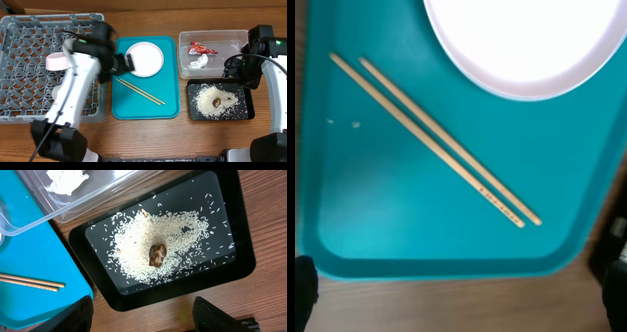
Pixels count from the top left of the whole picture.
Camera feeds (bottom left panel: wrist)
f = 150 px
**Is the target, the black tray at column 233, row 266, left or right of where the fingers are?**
right

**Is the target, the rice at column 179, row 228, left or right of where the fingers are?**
right

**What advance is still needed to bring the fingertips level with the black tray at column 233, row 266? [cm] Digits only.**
16.0

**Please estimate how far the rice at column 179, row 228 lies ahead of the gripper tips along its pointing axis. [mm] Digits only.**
178

